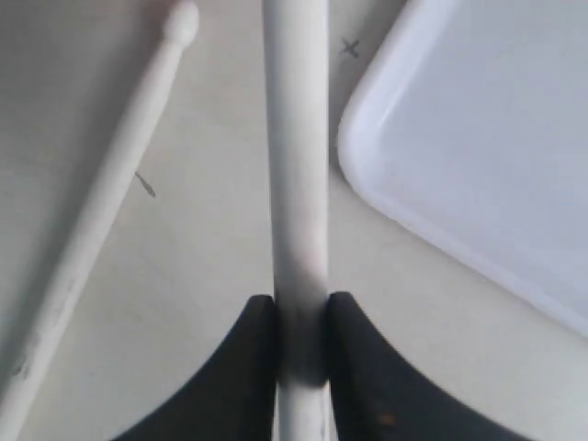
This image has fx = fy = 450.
Question: In three-dimensional space, how far apart are the point at x=378, y=173 and the point at x=562, y=271? Answer in a sentence.
Answer: My estimate is 92 millimetres.

Question: Find the distance between the point at x=198, y=300 and the camera. Tell me briefly.
Answer: Close to 206 millimetres.

Question: From where this photo was taken, how far away is the point at x=378, y=173? Answer in a sentence.
Answer: Its depth is about 196 millimetres.

Question: Report the point-to-point distance between the point at x=560, y=202 and the point at x=378, y=219. Tell me briefly.
Answer: Approximately 77 millimetres.

